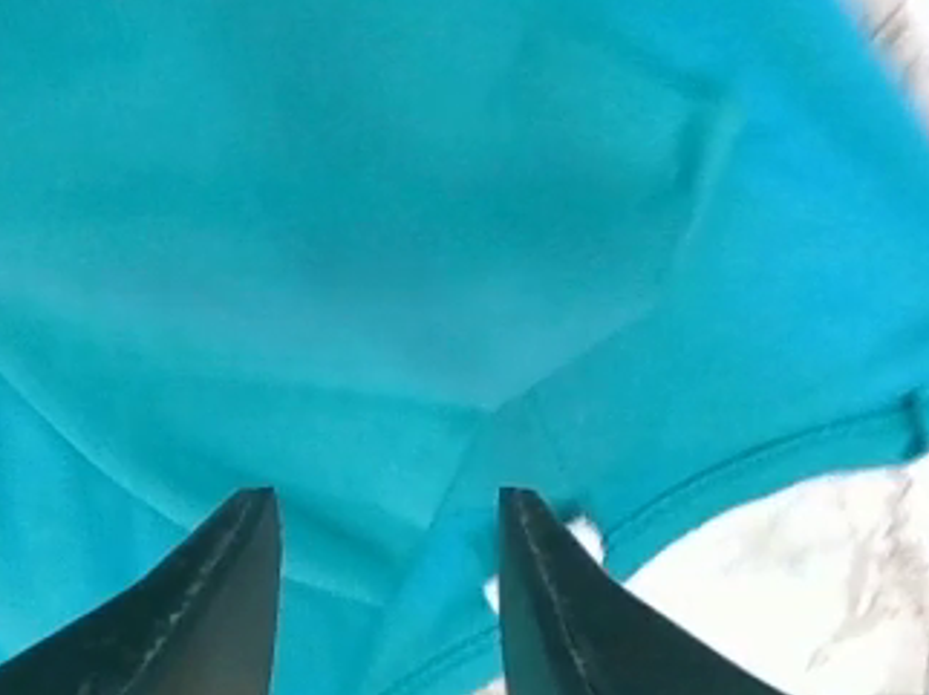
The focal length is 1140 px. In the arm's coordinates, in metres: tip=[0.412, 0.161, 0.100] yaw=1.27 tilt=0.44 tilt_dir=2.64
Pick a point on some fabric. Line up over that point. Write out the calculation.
Fabric: pixel (82, 102)
Where the gripper would land: (364, 324)
Gap right in the image: about -0.045 m
Gap up in the image: about 0.041 m
Image right, in the arm's axes = (cos(yaw), sin(yaw)) = (cos(1.27), sin(1.27)) = (0.296, 0.955)
Image up, in the arm's axes = (-sin(yaw), cos(yaw)) = (-0.955, 0.296)
Move = gap right * image right + gap up * image up = -0.045 * (0.296, 0.955) + 0.041 * (-0.955, 0.296) = (-0.052, -0.031) m
New position = tip + move = (0.412, 0.161) + (-0.052, -0.031) = (0.360, 0.130) m
Distance to move = sqrt((-0.052)^2 + (-0.031)^2) = 0.061 m
Lined up to begin with (within 0.02 m)? 0.061 >= 0.02, so no
